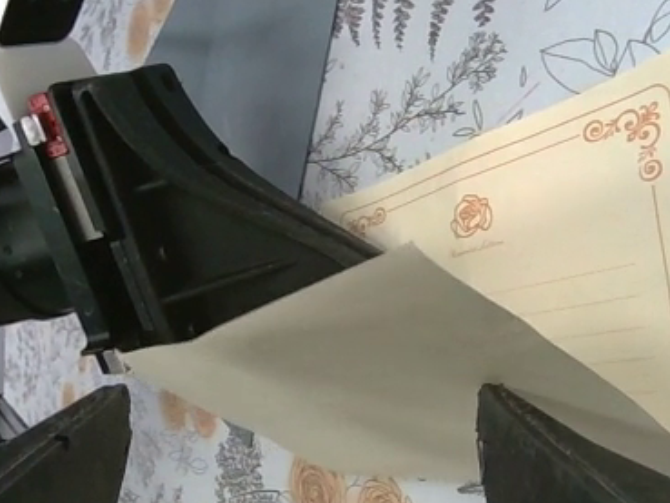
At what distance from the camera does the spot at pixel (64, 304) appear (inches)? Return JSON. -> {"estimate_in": 10.4}
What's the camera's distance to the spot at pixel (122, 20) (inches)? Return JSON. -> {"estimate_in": 19.5}
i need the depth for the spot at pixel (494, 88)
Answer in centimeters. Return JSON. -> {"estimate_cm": 22.3}
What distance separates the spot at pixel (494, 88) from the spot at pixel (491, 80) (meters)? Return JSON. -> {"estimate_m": 0.003}
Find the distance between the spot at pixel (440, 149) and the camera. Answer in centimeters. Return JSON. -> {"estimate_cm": 24.0}
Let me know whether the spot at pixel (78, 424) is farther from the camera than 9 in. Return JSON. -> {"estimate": false}
